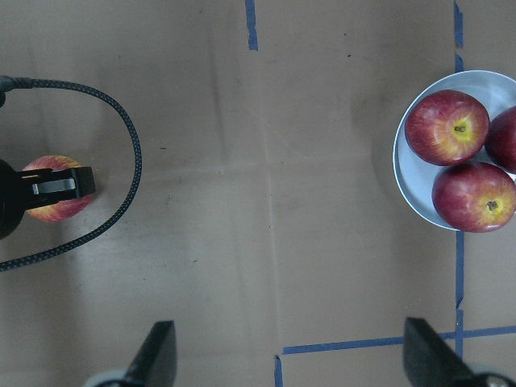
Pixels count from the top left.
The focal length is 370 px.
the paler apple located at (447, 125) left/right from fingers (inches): right: 6.7
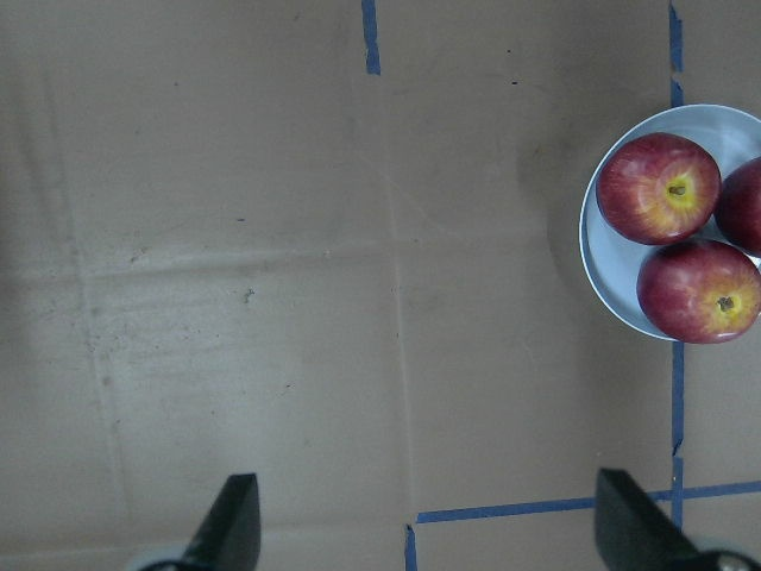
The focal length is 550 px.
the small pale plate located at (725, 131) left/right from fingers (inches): right: 9.9
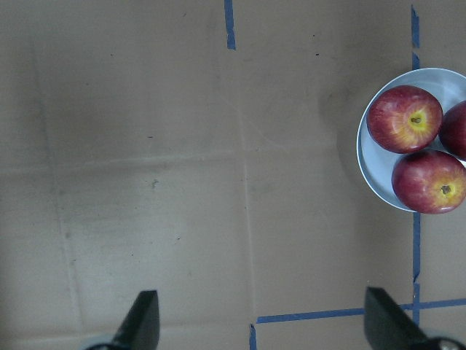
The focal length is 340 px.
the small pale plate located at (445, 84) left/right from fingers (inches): right: 10.0
